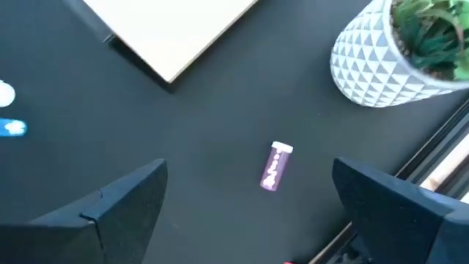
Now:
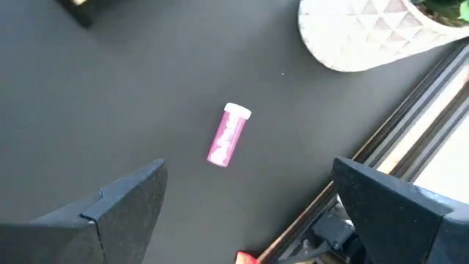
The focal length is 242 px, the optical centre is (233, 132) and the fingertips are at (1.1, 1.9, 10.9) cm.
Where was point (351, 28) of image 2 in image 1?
[371, 81]
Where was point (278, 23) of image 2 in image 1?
[314, 72]
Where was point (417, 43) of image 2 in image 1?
[426, 94]
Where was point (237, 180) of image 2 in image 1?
[284, 202]
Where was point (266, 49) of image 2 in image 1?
[304, 94]
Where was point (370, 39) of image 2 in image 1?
[387, 90]
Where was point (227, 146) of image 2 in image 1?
[275, 174]
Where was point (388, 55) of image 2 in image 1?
[407, 99]
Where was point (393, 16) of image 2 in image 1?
[400, 76]
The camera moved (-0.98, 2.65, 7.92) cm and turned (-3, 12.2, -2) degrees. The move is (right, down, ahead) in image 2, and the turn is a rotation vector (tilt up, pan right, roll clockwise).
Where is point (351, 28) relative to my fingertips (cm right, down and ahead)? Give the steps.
Same point in image 1: (371, 81)
Lens distortion: small
Corrected for the turn = (371, 81) rotated by (3, -12.2, 2) degrees = (312, 76)
Parallax in y = 76 - 28 = 48 px
Pixels from centre = 76 - 132 = -56 px
Depth = (focal length · move down - pixels from centre · move ahead) / parallax = (242 · 2.65 - (-56) · 7.92) / 48 = (641.3 - (-443.52)) / 48 = 1084.82 / 48 = 22.6 cm
Right of the camera ≈ 11.1 cm
Down from the camera ≈ -9.9 cm
Offset = (right, down, depth) - fingertips = (11.1, -9.9, 22.6) - (1.1, 1.9, 10.9) = (10.0, -11.8, 11.7) cm
Between the fingers? no
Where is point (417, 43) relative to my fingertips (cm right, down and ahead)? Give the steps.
Same point in image 1: (426, 94)
Lens distortion: small
Corrected for the turn = (426, 94) rotated by (3, -12.2, 2) degrees = (355, 92)
Parallax in x = 355 - 417 = -62 px
Pixels from centre = 355 - 233 = 122 px
Depth = (focal length · move right - pixels from centre · move ahead) / parallax = (242 · (-0.98) - 122 · 7.92) / (-62) = (-237.16 - 966.24) / (-62) = -1203.4 / (-62) = 19.4 cm
Right of the camera ≈ 15.0 cm
Down from the camera ≈ -7.3 cm
Offset = (right, down, depth) - fingertips = (15.0, -7.3, 19.4) - (1.1, 1.9, 10.9) = (13.9, -9.2, 8.5) cm
Between the fingers? no
